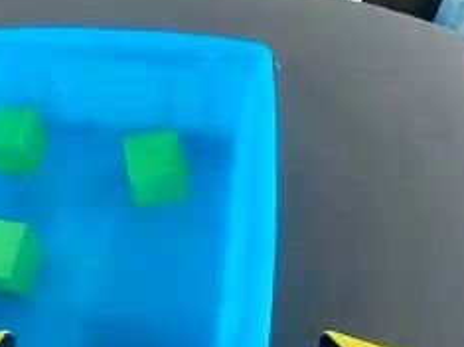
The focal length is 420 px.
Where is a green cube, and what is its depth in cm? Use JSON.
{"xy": [154, 156], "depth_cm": 21.4}
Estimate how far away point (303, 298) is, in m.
0.21
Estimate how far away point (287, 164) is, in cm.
25.5
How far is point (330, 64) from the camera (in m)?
0.31
